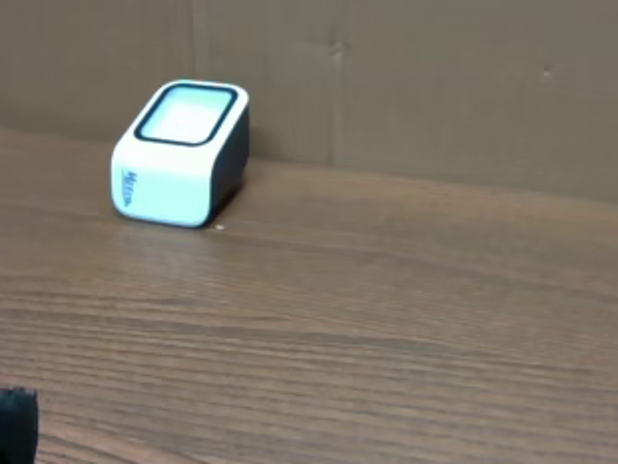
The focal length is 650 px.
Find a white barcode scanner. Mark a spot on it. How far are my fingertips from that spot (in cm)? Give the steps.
Where the fingertips would meet: pixel (346, 426), depth ≈ 9.5 cm
White barcode scanner: pixel (182, 150), depth ≈ 52.2 cm
Forward = object depth - fingertip depth = 52.2 - 9.5 = 42.7 cm
Right of the fingertips ≈ -13.3 cm
Down from the fingertips ≈ -6.6 cm
Total distance = sqrt(forward^2 + right^2 + down^2) = sqrt(42.7^2 + (-13.3)^2 + (-6.6)^2) = 45.2 cm
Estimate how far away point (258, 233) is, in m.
0.528
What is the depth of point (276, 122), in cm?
65.7
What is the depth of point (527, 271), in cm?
48.8
